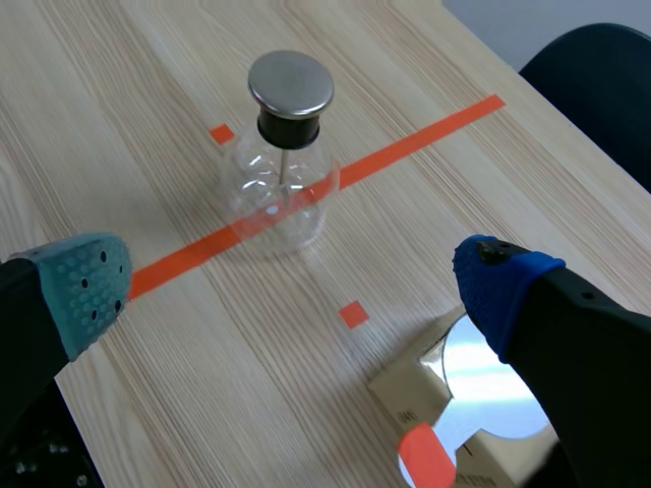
[request] Does the gap between the lens and the flask near (281,192) exceed 10 centimeters? (Y/N)
[reply] Y
[request] Does the gap between the lens and the paddle near (489,387) exceed 46 centimeters? (Y/N)
[reply] N
[request] Does the gap between the lens and the spot at pixel (124,97) exceed 100 centimeters? (Y/N)
[reply] N
[request] Does the gap between the lens and the spot at pixel (148,305) exceed 20 centimeters? (Y/N)
[reply] Y
